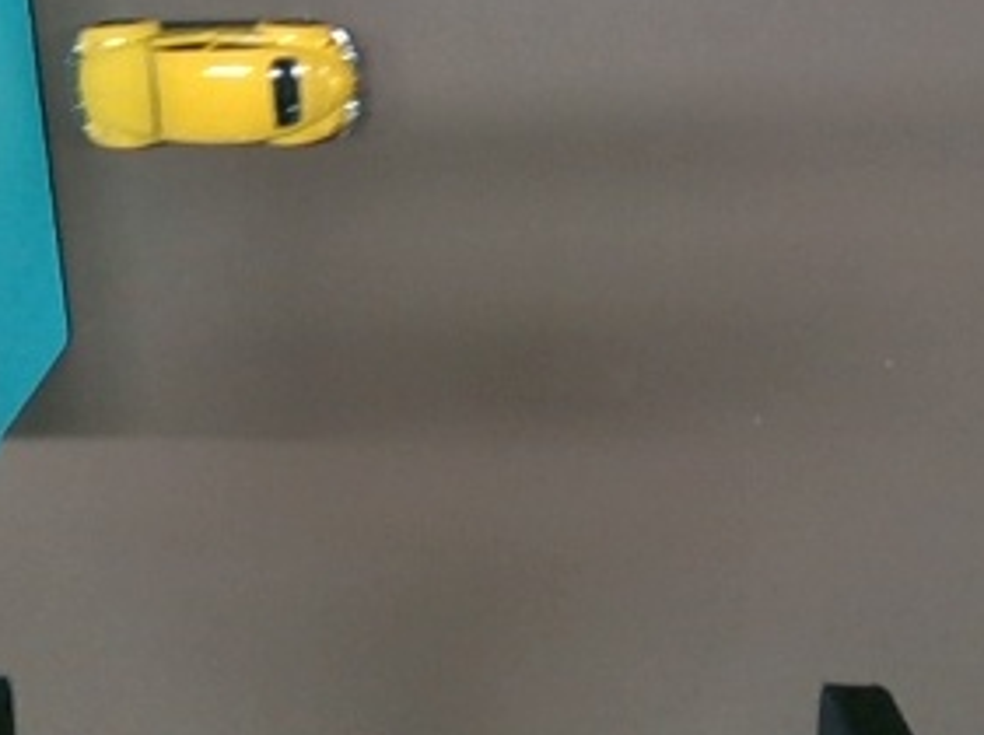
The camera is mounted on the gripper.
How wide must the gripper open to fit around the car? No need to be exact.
4 centimetres
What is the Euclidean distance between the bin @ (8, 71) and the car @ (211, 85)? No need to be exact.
7 centimetres
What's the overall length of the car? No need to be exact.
11 centimetres
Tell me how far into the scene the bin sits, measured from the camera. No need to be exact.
50 centimetres
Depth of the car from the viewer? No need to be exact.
50 centimetres
